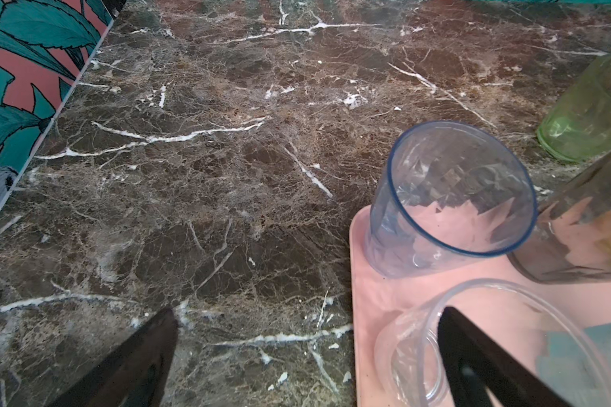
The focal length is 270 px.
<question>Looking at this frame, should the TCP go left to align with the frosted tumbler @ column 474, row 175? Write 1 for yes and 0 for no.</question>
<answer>0</answer>
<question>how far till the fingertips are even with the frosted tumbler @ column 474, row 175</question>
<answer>around 97 mm</answer>
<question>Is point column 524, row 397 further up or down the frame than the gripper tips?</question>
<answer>down</answer>
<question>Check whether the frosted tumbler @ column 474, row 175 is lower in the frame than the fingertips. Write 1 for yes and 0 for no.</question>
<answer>0</answer>
